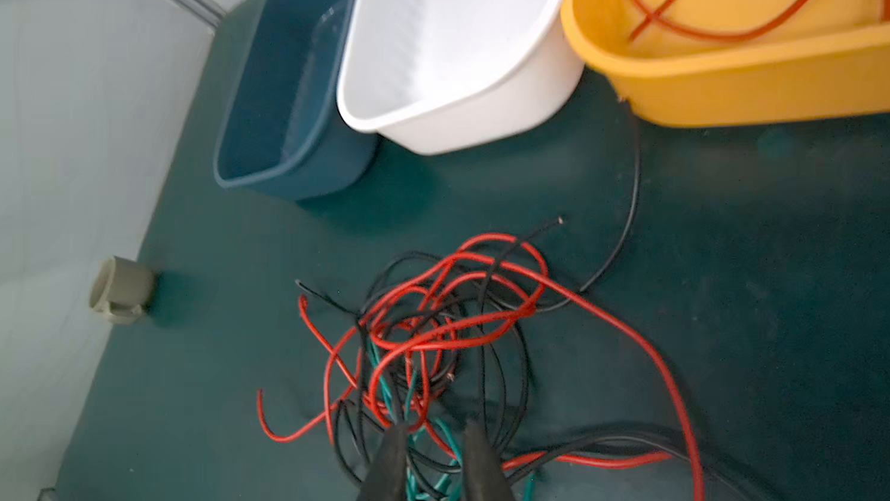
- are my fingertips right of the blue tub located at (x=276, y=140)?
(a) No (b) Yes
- b
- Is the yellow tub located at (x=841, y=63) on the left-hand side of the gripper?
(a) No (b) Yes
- a
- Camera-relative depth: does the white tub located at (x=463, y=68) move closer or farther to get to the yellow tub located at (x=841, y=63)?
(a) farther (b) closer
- b
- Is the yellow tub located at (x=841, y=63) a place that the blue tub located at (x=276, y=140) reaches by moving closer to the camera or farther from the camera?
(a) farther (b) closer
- b
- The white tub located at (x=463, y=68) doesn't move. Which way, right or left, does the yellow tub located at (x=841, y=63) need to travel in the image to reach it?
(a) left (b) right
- a
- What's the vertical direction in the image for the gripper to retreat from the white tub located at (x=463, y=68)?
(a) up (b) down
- b
